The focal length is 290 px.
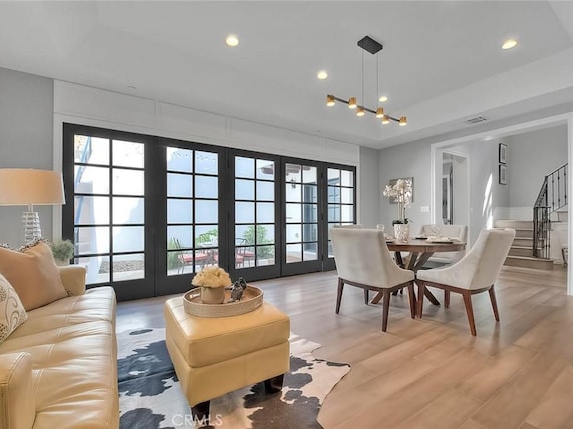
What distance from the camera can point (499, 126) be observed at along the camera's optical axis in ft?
15.0

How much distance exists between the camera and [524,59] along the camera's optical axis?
358 cm

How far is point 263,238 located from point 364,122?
287cm

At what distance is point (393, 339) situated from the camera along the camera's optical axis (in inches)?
93.9

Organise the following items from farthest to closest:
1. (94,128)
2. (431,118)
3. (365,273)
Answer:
(431,118)
(94,128)
(365,273)

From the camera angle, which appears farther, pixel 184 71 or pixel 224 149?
pixel 224 149

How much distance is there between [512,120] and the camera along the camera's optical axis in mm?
4436

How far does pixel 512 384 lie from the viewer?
1751 millimetres

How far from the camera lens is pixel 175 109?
379cm

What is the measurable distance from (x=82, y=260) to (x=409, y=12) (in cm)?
423

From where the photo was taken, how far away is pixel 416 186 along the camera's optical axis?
18.5 feet

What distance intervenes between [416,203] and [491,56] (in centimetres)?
269

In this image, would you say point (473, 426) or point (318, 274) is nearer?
point (473, 426)

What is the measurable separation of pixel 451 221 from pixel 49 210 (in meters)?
7.16

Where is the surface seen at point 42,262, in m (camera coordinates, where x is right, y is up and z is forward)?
(-1.60, -0.31, 1.87)

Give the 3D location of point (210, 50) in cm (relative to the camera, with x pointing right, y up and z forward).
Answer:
(-87, 186, 327)

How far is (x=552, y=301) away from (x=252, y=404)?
12.7 feet

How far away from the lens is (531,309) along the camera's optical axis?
10.5ft

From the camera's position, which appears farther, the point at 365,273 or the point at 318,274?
the point at 318,274

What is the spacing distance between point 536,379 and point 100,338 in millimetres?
2499

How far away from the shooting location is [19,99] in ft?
9.58

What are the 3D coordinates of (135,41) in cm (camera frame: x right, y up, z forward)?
(-160, 184, 304)

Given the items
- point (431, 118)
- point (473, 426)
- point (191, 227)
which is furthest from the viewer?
point (431, 118)
